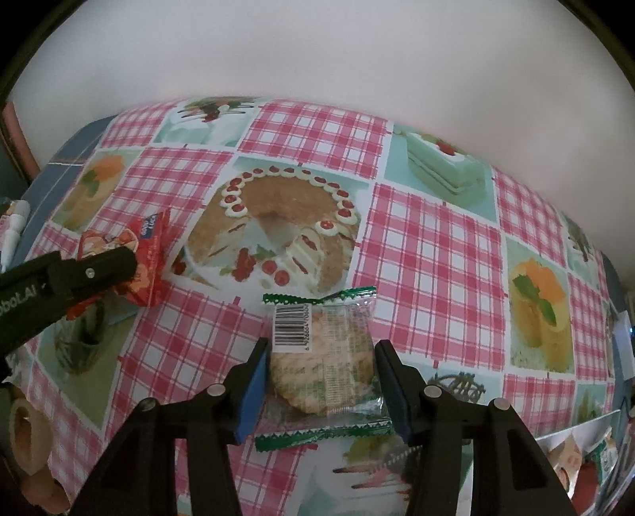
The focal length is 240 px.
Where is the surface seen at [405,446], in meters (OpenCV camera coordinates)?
(0.045, 0.091, 0.105)

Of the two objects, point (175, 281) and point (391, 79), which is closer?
point (175, 281)

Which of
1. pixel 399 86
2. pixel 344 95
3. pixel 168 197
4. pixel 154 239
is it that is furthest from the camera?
pixel 344 95

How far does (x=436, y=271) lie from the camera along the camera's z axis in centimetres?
15.2

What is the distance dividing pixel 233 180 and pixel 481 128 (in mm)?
262

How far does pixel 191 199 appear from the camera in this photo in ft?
0.532

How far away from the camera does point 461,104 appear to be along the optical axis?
0.578ft

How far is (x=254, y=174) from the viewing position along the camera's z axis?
0.566ft

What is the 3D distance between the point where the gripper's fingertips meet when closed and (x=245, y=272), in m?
0.063

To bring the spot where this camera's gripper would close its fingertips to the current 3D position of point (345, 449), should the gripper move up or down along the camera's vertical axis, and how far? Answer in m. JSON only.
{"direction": "down", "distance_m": 0.050}

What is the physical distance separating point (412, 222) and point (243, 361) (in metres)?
0.144

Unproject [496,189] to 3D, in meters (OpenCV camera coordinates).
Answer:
(0.173, -0.089, 0.184)

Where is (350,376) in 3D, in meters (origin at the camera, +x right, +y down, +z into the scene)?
(0.012, 0.040, 0.097)

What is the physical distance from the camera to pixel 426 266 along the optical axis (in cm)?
15.2

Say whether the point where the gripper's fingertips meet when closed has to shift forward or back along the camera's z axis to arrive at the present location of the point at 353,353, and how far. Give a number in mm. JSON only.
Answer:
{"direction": "back", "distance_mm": 26}

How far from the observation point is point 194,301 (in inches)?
5.14

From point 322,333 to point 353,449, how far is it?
6.6 centimetres

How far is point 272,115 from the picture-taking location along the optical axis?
0.190m

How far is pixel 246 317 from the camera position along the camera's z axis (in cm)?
13.0

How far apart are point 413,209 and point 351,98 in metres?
0.152

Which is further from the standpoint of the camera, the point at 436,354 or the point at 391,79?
the point at 391,79

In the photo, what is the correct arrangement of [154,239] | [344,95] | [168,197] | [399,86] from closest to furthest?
[154,239], [168,197], [399,86], [344,95]

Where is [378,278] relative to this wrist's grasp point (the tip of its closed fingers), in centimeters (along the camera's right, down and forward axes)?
(3.3, -3.7, 1.7)

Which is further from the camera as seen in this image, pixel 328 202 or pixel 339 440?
pixel 328 202

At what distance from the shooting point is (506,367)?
0.415 ft

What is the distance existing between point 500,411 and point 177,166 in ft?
0.874

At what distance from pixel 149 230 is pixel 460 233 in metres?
0.218
